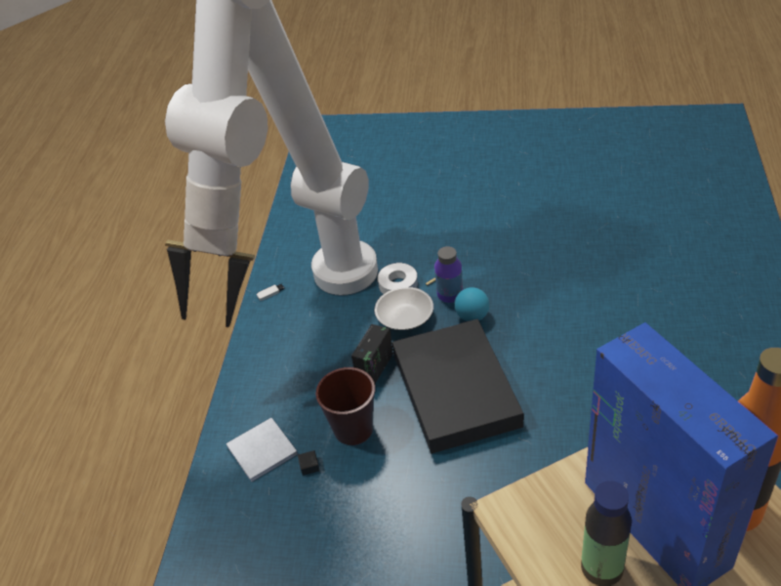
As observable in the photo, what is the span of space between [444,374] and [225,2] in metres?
0.619

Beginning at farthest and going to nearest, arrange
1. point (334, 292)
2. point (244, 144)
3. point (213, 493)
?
point (334, 292)
point (213, 493)
point (244, 144)

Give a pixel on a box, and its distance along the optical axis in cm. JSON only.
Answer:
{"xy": [676, 454], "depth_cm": 76.6}

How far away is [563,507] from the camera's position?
94.4cm

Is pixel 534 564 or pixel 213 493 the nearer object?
pixel 534 564

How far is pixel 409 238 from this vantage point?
5.357 ft

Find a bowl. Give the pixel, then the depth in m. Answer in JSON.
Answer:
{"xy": [403, 308], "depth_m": 1.501}

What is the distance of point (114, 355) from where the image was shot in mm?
2364

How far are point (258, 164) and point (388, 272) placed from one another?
149.5cm

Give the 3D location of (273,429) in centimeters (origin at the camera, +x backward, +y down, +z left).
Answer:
(-133.9, 20.5, 17.6)

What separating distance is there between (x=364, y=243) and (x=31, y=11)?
297.4 centimetres

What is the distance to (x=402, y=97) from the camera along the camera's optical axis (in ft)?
10.255

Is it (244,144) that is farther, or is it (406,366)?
(406,366)

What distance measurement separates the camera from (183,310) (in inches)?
48.89

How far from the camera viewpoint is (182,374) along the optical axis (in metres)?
2.292

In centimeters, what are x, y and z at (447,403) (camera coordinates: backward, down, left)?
(-130.8, 16.3, -8.4)

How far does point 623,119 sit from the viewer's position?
1832mm

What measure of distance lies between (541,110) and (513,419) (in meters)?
0.838

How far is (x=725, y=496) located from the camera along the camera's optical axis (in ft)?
2.442
